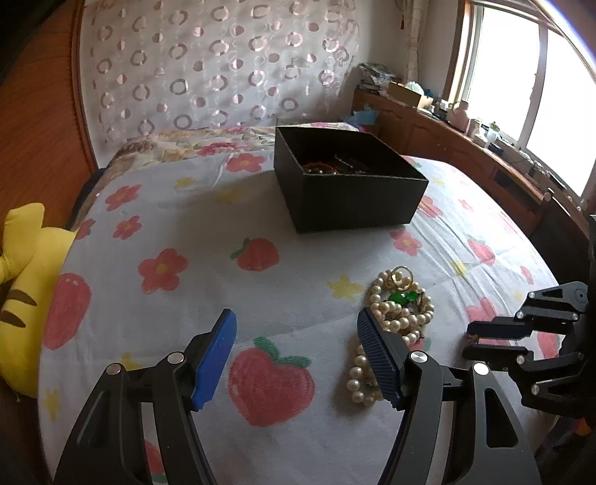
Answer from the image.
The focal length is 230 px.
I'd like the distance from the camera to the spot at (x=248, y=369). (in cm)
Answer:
11.9 centimeters
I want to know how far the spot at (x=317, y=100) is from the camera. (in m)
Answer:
1.721 meters
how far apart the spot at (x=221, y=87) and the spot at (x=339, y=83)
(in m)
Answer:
1.042 meters
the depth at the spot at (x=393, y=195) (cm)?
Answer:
18.7 centimeters
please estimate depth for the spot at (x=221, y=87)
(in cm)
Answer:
140.1 centimeters
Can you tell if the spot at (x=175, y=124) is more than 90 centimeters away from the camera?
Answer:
yes
